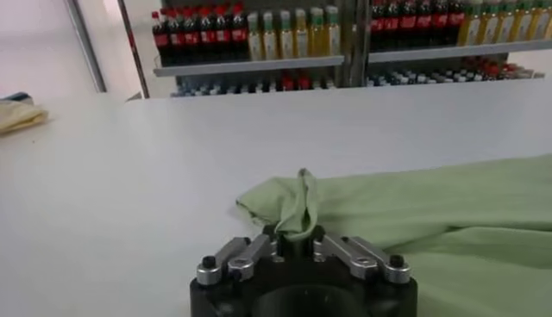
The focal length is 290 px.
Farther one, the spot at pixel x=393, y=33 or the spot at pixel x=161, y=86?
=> The spot at pixel x=161, y=86.
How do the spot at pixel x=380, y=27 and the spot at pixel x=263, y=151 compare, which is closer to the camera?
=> The spot at pixel x=263, y=151.
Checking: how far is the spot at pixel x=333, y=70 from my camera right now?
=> 1.52 m.
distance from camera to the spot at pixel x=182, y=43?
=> 1.31 m.
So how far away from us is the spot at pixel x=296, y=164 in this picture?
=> 0.34 m.
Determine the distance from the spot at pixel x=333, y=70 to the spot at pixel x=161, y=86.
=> 0.92 m.
